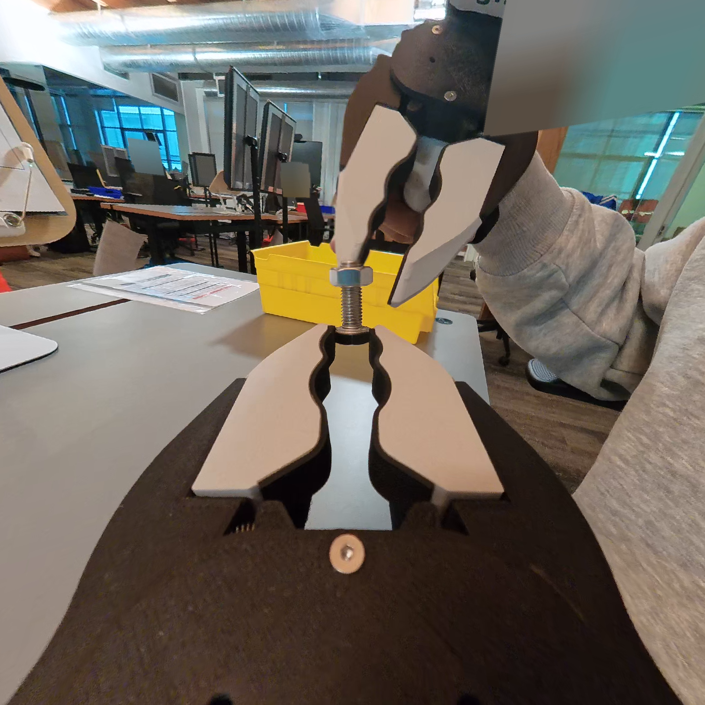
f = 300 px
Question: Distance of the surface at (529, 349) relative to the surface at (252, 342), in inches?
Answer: 13.5 inches

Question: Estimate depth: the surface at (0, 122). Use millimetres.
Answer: 287 millimetres

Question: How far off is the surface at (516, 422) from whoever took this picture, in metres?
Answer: 1.398 metres

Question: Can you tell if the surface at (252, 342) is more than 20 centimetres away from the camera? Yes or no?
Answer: yes

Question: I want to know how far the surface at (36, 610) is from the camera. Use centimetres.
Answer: 14.0 centimetres

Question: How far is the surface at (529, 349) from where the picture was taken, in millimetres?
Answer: 307 millimetres

